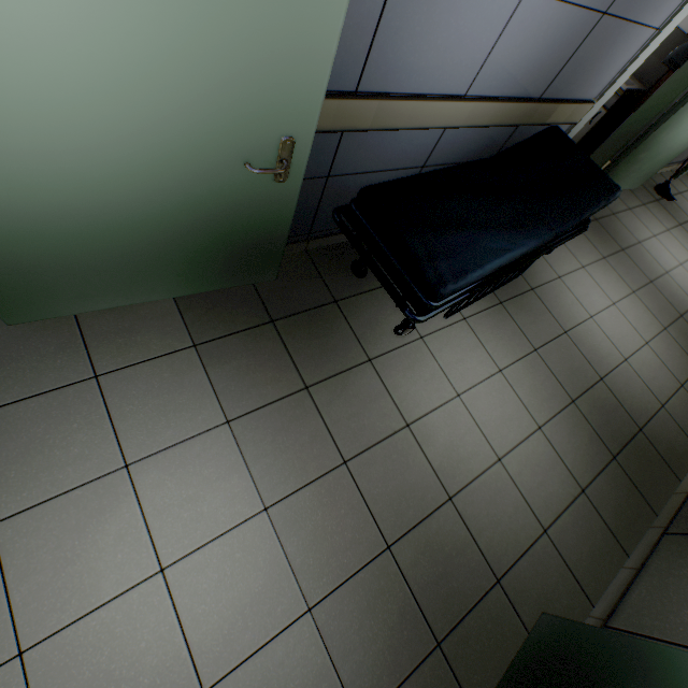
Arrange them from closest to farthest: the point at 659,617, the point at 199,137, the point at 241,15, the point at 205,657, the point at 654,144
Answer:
the point at 241,15 → the point at 199,137 → the point at 205,657 → the point at 659,617 → the point at 654,144

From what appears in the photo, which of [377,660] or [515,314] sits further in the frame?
[515,314]

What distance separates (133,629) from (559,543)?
2.41m

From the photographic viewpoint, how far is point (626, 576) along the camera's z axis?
220 cm

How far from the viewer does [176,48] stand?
1.04m

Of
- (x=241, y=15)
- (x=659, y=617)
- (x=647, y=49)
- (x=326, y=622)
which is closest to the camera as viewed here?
(x=241, y=15)

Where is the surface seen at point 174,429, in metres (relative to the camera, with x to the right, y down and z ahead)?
(-0.89, 0.45, 1.80)

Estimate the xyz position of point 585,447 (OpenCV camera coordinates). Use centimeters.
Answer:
(186, 80, 266)

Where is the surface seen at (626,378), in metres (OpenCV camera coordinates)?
(2.61, 0.32, 3.19)

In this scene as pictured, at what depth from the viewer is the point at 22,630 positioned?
133cm

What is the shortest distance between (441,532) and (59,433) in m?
2.07

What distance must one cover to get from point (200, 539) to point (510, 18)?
3.00m

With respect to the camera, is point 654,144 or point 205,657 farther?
point 654,144

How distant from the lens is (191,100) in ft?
3.86

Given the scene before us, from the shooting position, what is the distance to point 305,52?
119cm

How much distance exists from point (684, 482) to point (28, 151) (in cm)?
450

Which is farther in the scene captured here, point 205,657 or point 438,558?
point 438,558

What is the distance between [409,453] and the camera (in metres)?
2.17

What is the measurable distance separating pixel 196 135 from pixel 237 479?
157cm

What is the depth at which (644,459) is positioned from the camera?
9.20 ft

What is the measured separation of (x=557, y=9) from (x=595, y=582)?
336 centimetres

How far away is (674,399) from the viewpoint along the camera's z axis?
129 inches

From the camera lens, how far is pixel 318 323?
7.80 ft
